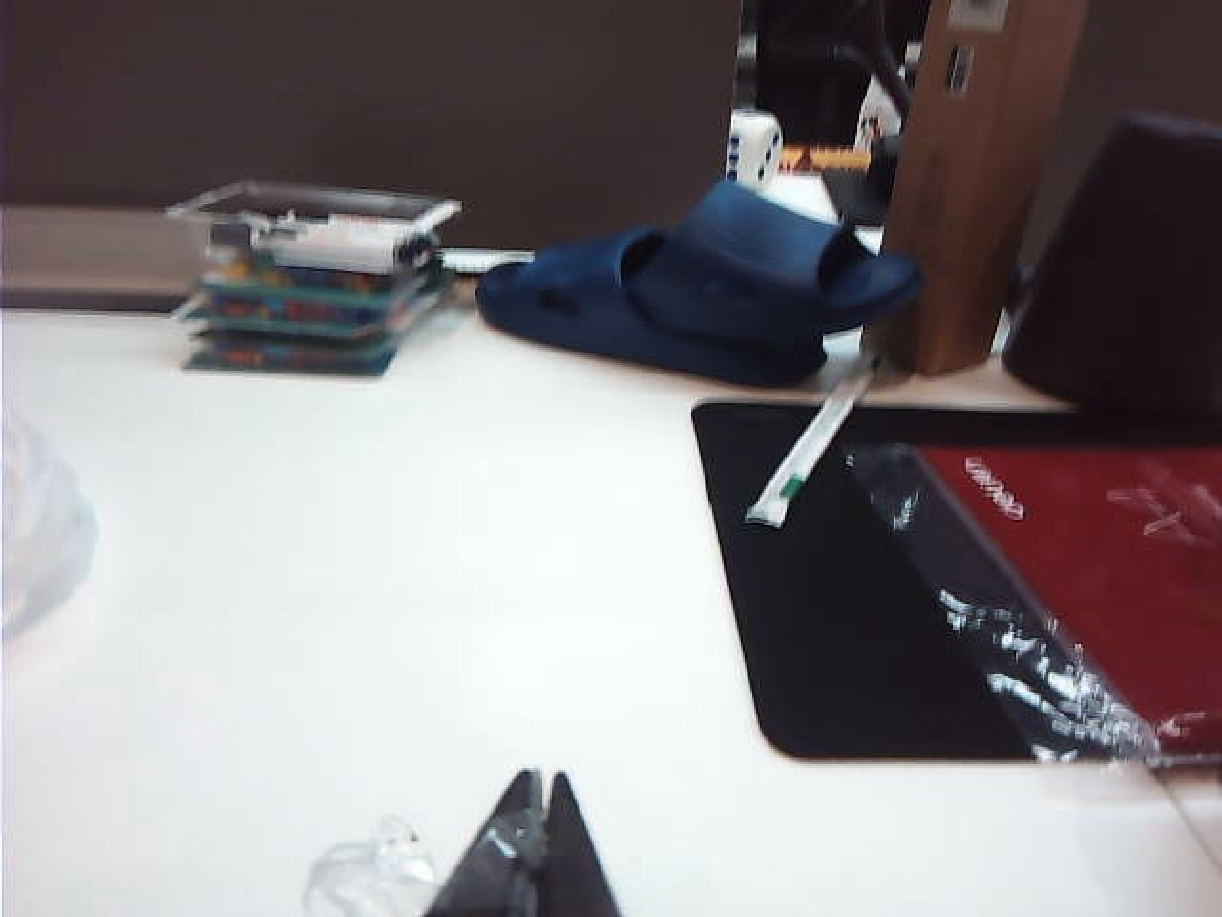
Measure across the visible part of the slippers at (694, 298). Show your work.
True size ≈ 12.6 cm
Edge pixels: (680, 371), (718, 182)
Size in the image = sqrt((718 - 680)^2 + (371 - 182)^2) = 193 px
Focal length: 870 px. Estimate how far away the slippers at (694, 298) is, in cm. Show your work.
Distance = focal length * true size / size in the image = 870 * 12.6 / 193 = 56.8 cm
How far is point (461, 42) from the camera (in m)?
0.674
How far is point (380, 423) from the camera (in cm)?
51.2
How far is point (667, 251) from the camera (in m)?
0.565
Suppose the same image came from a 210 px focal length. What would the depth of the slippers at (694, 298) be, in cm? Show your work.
Distance = focal length * true size / size in the image = 210 * 12.6 / 193 = 13.7 cm
